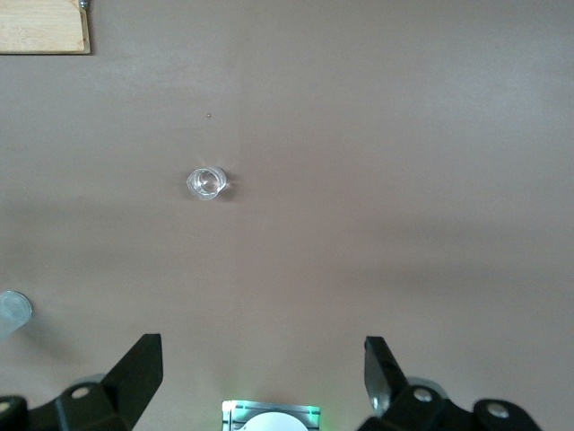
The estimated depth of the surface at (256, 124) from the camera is 56 cm.
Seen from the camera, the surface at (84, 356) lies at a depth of 68 cm.
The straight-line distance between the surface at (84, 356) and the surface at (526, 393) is 87 cm.
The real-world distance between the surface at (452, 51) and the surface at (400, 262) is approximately 35 cm.
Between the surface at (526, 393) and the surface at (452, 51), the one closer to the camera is the surface at (452, 51).
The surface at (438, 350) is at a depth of 65 cm.
